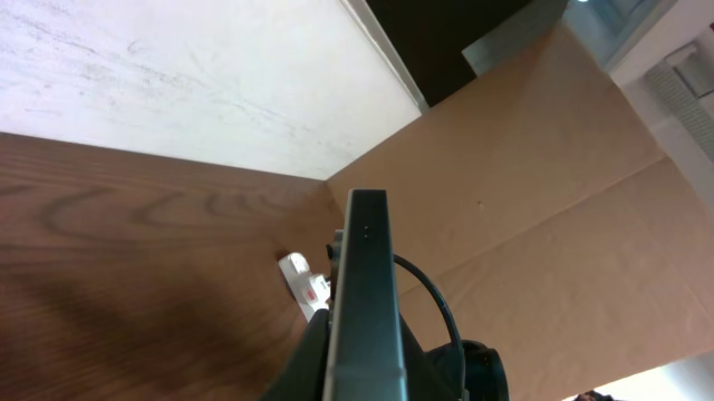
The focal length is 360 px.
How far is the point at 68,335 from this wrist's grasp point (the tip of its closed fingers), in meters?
0.37

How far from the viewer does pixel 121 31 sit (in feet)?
1.12

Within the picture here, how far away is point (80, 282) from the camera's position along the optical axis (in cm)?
36.4

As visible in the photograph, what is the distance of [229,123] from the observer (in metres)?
0.58

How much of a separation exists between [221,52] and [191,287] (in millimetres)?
304

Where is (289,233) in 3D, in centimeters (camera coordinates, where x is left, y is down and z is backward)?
(15.3, 7.1, -79.1)

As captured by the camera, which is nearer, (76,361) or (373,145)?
(76,361)

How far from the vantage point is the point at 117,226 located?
17.12 inches

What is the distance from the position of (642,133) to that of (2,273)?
109.5 cm

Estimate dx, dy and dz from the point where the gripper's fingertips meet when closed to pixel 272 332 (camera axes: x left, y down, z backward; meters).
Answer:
(0.137, 0.175, -0.477)

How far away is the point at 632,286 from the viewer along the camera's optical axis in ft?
2.68

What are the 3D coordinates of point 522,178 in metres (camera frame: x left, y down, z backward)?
(-0.407, -0.056, -0.903)

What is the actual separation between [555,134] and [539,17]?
297 millimetres

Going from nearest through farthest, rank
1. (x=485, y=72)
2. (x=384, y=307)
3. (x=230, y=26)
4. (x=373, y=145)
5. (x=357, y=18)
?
(x=384, y=307), (x=230, y=26), (x=357, y=18), (x=485, y=72), (x=373, y=145)

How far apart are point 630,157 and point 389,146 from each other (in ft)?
1.91

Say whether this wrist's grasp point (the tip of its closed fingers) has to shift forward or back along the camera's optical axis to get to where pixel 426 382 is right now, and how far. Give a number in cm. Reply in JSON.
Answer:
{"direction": "back", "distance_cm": 3.6}

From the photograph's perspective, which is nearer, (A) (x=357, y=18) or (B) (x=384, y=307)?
(B) (x=384, y=307)

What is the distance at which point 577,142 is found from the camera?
859 mm

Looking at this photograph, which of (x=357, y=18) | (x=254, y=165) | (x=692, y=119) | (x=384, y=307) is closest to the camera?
(x=384, y=307)

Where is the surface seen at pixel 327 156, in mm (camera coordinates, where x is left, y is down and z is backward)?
(85, -117, -950)

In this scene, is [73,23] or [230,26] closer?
[73,23]

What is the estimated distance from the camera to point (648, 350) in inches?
31.68

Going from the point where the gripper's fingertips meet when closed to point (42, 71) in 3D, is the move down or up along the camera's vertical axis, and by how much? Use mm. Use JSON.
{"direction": "up", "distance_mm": 156}

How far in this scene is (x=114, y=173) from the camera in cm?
47.2

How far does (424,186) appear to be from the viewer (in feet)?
3.29

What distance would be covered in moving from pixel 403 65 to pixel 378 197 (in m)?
0.73

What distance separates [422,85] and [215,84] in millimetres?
617
